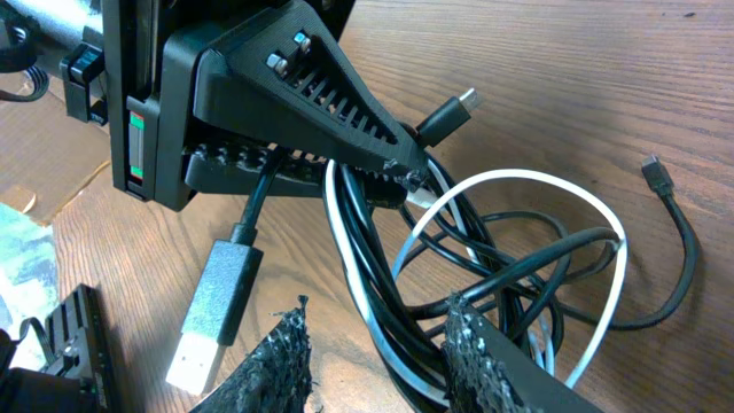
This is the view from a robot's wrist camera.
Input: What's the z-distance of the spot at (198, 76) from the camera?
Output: 9.4 centimeters or so.
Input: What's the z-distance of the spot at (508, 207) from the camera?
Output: 27.4 centimeters or so.
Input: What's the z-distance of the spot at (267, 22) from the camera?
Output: 11.4 centimeters or so.
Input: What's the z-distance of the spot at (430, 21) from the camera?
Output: 48.3 centimeters or so.
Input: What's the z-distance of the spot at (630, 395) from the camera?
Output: 18.3 centimeters or so.
